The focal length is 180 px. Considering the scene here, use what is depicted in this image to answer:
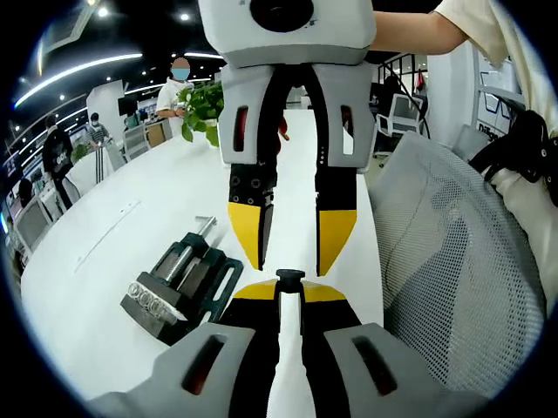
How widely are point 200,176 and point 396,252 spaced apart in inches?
20.10

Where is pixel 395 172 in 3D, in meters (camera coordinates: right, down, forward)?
(0.212, -0.058, 0.309)

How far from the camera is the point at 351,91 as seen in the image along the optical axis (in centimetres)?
7.9

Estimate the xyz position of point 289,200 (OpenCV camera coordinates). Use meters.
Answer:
(0.007, -0.004, 0.364)

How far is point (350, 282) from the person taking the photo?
0.206m

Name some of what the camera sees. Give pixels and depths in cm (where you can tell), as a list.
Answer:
- grey mesh chair (445, 252)
- small black rubber stopper (289, 277): 10.9 cm

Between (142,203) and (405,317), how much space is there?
60.1cm

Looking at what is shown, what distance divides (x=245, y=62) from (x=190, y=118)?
0.670 m

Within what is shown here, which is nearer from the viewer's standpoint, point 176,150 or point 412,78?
point 176,150

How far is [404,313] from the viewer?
16.4 centimetres

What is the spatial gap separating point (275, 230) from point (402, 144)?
297 millimetres

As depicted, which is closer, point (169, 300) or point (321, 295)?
point (321, 295)

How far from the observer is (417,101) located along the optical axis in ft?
5.093

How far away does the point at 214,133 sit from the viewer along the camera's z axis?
0.619 metres

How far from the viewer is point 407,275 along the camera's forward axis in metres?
0.200

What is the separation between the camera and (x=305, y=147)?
638mm

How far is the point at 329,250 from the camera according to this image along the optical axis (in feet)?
0.330

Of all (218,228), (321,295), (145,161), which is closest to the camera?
(321,295)
